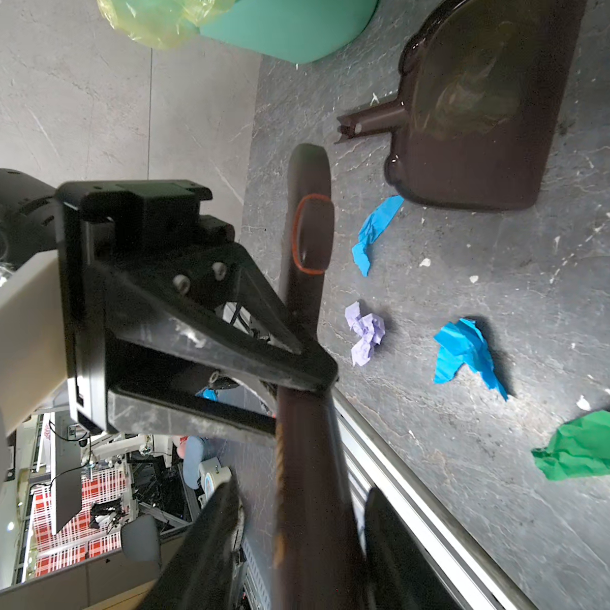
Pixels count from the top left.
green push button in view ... 0
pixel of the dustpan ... column 482, row 115
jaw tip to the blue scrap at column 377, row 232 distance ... 330 millimeters
